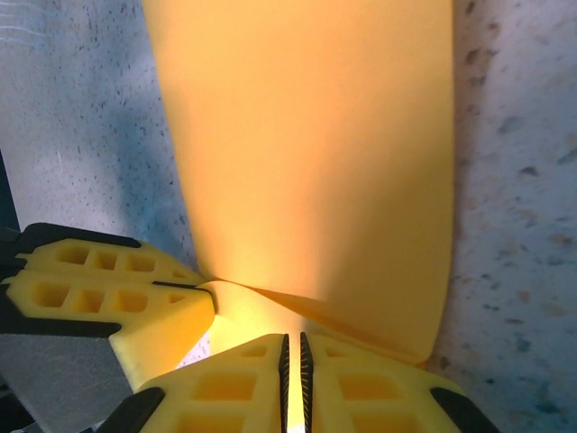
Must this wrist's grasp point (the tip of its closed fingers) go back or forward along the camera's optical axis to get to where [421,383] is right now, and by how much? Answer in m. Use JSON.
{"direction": "back", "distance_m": 0.029}

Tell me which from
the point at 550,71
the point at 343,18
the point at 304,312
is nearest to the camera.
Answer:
the point at 550,71

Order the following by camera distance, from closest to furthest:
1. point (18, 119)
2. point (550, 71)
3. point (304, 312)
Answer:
point (550, 71)
point (304, 312)
point (18, 119)

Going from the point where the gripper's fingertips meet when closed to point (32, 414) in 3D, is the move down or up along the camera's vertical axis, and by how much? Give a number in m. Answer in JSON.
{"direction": "down", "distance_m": 0.026}

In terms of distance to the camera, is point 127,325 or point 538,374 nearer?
point 538,374

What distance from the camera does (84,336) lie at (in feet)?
0.33

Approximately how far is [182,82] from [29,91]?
0.893ft

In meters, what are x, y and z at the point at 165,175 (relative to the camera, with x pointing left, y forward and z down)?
(0.053, 0.151, -0.019)

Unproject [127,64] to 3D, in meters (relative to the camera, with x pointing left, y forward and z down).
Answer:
(0.072, 0.156, -0.069)

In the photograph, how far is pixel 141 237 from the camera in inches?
7.23

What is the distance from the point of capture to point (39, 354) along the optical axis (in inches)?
3.87

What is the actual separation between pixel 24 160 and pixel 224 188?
0.39m

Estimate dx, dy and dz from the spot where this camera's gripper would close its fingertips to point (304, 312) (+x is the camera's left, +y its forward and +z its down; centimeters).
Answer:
(-0.3, 1.0, -0.8)

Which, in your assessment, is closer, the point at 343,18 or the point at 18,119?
the point at 343,18

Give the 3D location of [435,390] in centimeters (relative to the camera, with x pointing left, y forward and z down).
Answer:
(-2.5, 6.1, 3.0)

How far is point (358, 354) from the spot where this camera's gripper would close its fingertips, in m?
0.02

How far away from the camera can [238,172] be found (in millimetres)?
111

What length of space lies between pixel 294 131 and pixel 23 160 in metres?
0.43

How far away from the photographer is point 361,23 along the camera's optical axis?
0.07 meters

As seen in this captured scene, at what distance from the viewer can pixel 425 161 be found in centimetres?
6.9

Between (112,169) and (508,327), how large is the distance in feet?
0.65

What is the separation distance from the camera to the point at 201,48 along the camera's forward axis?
0.11 m

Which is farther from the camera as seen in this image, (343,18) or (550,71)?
(343,18)

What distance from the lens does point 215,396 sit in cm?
7.1

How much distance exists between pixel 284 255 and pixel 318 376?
0.04m

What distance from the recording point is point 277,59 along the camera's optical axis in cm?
9.1

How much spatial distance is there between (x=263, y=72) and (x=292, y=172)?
28 mm
